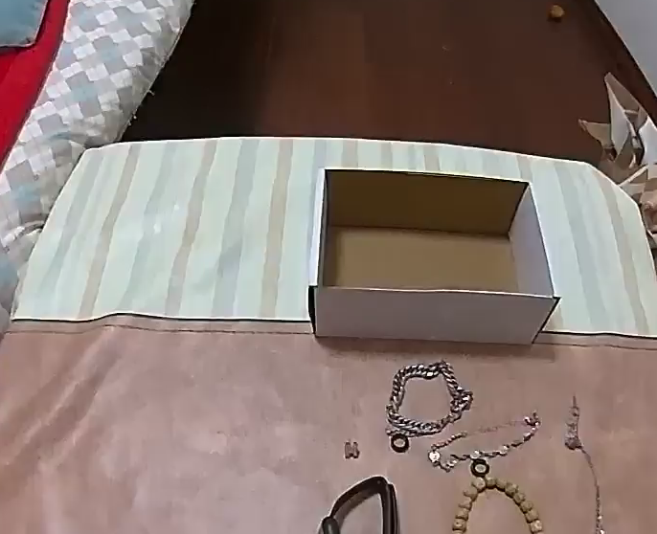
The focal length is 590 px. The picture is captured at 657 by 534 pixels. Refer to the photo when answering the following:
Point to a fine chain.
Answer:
(590, 475)

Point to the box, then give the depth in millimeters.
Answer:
(432,259), 499 millimeters

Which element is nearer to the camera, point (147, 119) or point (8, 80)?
point (8, 80)

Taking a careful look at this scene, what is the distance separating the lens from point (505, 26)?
1602 mm

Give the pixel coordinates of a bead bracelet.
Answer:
(496, 532)

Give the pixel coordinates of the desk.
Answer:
(164, 508)

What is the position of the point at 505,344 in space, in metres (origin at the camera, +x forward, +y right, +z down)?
(0.451, 0.141, 0.059)

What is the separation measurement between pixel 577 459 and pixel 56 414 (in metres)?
0.40

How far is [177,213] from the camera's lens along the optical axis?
534 millimetres

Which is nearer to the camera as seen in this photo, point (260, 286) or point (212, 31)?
point (260, 286)

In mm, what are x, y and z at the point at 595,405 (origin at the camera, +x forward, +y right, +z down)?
(419, 211, 101)

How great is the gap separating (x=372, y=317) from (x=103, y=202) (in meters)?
0.30

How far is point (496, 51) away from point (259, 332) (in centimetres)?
134.6

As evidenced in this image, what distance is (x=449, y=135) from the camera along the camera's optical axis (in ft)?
4.19

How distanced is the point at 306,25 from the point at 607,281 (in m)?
1.31

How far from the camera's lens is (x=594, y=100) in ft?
4.58

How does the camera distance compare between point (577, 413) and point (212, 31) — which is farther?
point (212, 31)

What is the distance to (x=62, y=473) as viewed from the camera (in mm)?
384

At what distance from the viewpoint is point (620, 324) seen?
46.3cm

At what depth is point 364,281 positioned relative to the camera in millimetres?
486

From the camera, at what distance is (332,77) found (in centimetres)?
139.8

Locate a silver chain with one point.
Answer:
[427,398]
